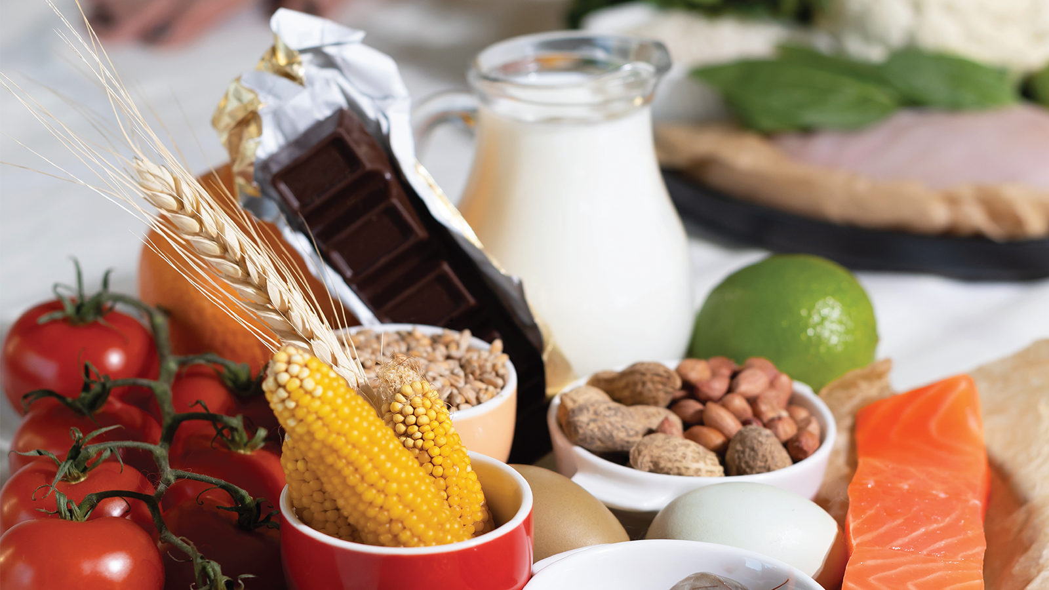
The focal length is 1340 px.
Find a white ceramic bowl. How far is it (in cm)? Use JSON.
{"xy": [672, 486], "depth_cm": 42.2}
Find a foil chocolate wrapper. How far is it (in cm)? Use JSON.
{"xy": [374, 202], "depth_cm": 47.1}
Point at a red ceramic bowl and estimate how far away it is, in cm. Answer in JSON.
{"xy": [421, 563], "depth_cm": 33.9}
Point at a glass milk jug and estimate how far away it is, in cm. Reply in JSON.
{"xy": [577, 192], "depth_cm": 49.0}
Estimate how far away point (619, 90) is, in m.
0.482
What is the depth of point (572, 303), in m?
0.489
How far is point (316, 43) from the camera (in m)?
0.465
